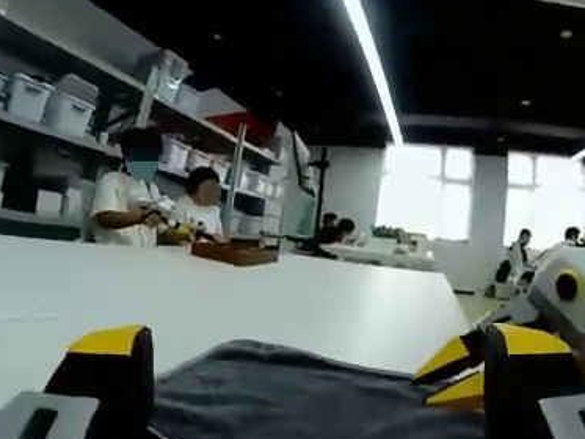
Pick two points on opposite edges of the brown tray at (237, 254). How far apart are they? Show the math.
True size ≈ 36.2 cm
Opposite edges: (191, 252), (278, 256)
Size in pixels = √((278 - 191)² + (256 - 252)²) = 87 px
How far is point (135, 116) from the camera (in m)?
2.711
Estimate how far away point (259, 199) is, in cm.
450.5
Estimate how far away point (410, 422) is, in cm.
24.4
